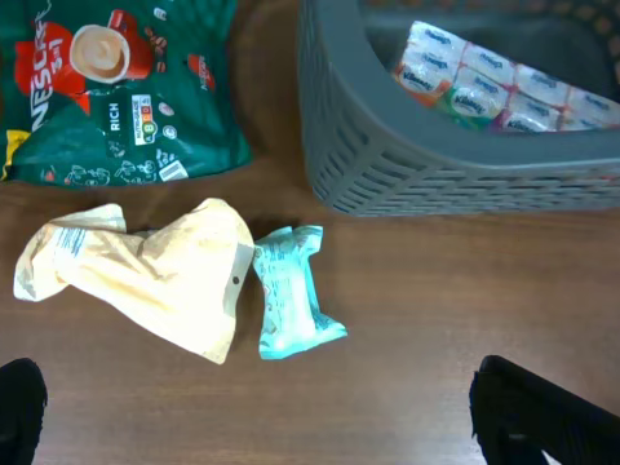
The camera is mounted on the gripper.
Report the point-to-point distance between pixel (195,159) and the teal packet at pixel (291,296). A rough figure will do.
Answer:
16 centimetres
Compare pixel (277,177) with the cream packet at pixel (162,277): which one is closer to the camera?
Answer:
the cream packet at pixel (162,277)
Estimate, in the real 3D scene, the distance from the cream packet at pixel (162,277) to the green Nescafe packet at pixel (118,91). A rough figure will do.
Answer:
17 centimetres
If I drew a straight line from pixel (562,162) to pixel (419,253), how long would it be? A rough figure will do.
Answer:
29 centimetres
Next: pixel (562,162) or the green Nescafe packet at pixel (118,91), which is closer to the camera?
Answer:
pixel (562,162)
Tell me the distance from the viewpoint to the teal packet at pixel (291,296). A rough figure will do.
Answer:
38 centimetres
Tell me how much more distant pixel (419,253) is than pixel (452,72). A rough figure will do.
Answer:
7 centimetres
